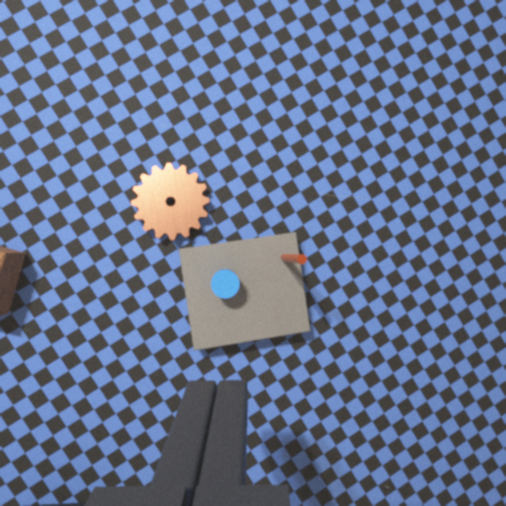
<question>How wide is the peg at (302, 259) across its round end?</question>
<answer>5 millimetres</answer>
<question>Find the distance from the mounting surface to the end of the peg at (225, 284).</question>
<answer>13 millimetres</answer>
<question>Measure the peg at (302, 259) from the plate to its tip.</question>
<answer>53 millimetres</answer>
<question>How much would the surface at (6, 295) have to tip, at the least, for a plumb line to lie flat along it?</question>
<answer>0°</answer>
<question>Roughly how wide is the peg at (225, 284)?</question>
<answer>17 millimetres</answer>
